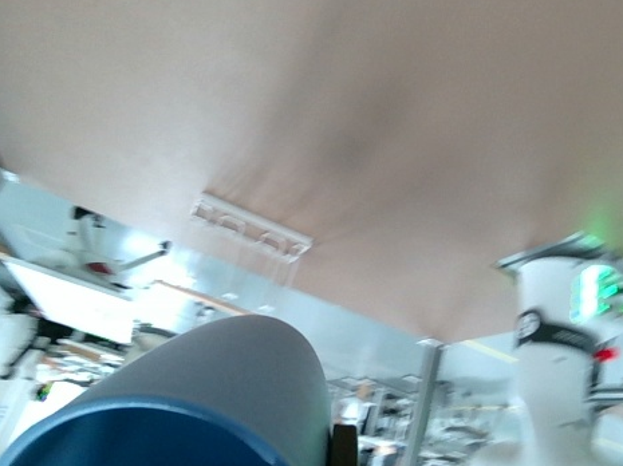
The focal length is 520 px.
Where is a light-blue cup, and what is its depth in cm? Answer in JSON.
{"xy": [219, 414], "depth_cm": 10.8}
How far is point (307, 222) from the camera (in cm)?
97.4
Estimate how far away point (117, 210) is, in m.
1.188
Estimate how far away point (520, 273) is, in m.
0.925
